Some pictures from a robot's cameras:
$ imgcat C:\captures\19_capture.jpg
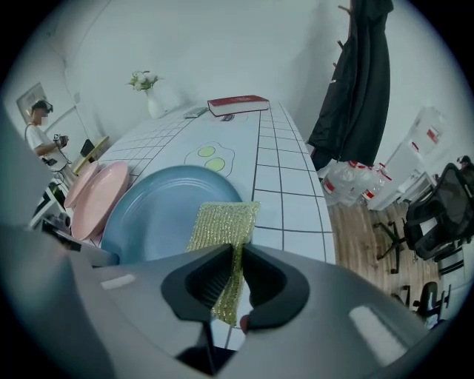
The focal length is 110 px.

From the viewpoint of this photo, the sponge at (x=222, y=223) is 0.12 metres away.
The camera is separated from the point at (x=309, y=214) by 0.16 metres.
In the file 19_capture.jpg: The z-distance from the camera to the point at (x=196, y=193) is 0.19 metres.
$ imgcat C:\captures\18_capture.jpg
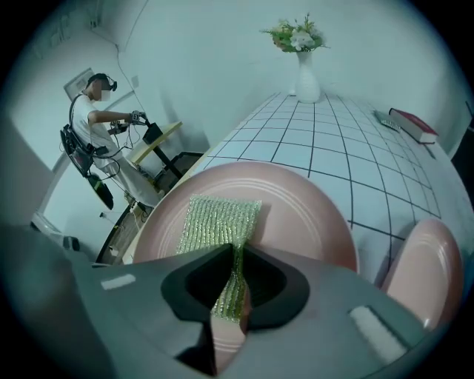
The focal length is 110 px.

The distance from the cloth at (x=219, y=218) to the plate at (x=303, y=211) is 0.10 metres.
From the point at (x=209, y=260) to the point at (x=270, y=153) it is 0.20 metres.
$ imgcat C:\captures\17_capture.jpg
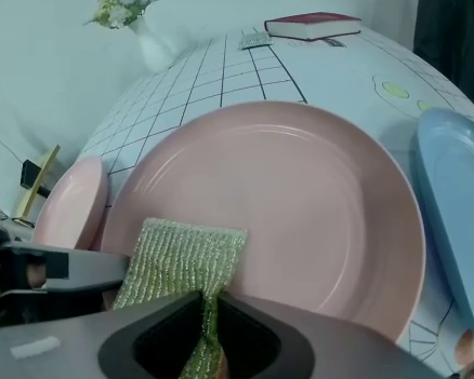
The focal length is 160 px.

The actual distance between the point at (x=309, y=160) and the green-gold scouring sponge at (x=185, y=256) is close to 0.13 metres.
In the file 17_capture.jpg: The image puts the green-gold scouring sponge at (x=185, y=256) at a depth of 0.11 metres.
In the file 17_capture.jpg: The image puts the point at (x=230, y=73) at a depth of 0.31 metres.
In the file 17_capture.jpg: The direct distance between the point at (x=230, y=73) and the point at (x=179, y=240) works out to 0.35 metres.
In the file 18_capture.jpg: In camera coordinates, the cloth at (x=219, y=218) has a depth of 0.12 metres.
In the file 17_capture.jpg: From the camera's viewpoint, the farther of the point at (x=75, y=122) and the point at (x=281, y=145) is the point at (x=75, y=122).
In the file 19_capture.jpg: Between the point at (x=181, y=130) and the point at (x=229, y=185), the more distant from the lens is the point at (x=181, y=130).
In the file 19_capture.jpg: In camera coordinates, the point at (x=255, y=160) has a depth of 0.25 metres.
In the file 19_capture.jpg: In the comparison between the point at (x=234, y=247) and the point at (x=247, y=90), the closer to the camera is the point at (x=234, y=247).
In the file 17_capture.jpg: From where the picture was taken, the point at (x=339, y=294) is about 0.09 metres away.
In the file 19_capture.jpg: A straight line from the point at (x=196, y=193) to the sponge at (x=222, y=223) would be 0.09 metres long.
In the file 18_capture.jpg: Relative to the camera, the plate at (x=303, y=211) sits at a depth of 0.11 metres.
